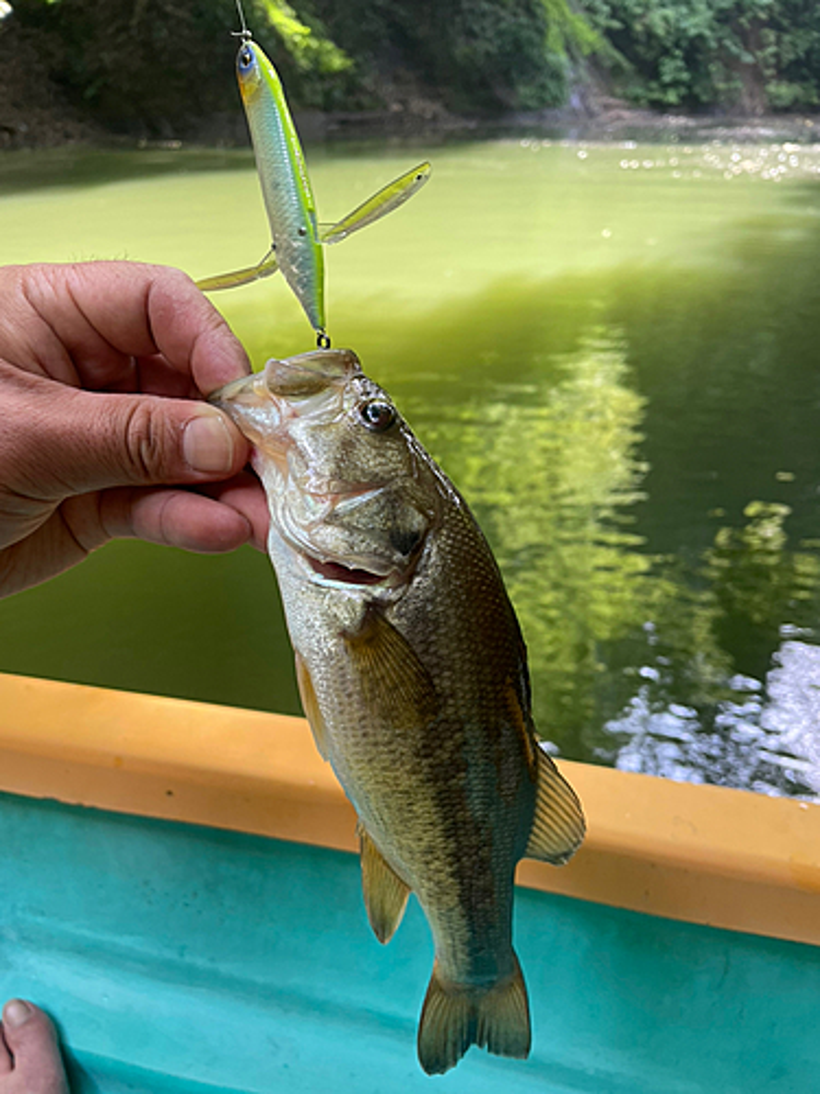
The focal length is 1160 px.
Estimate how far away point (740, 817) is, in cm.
42.4
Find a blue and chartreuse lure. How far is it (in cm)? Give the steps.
Location: (294, 191)
Endpoints: (246, 29), (329, 344)
Span in pixels = sqrt((329 - 246)**2 + (344 - 29)**2) = 326 px
Physical span ~ 8.3 cm
Depth = focal length * physical span / span in pixels = 1160 * 8.3 / 326 = 29.5 cm
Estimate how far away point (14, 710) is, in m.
0.480
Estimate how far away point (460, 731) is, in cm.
33.3
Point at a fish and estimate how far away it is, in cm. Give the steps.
Location: (407, 685)
Endpoints: (315, 351), (519, 1053)
Span in pixels = sqrt((519 - 315)**2 + (1053 - 351)**2) = 731 px
Physical span ~ 21.3 cm
Depth = focal length * physical span / span in pixels = 1160 * 21.3 / 731 = 33.8 cm
